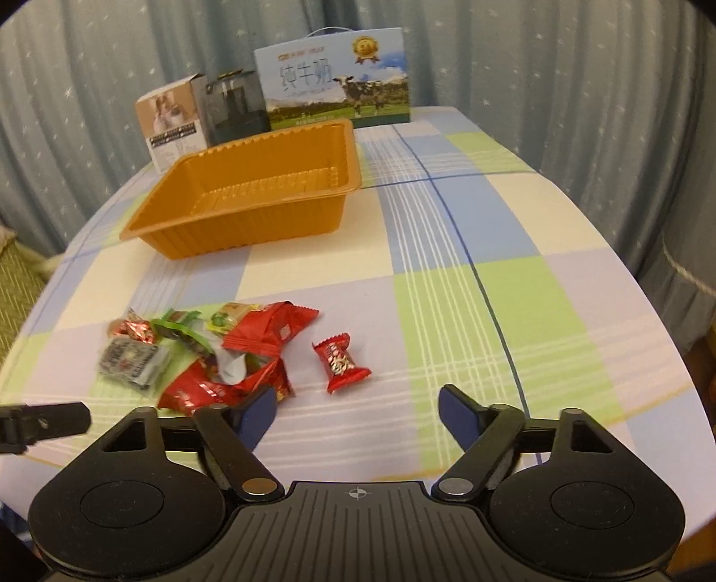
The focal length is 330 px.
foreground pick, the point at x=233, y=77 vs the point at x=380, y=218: The point at x=380, y=218
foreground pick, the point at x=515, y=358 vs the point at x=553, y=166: The point at x=515, y=358
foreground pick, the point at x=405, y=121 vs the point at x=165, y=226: The point at x=165, y=226
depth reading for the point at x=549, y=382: 0.201 meters
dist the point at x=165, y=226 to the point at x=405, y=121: 0.501 meters
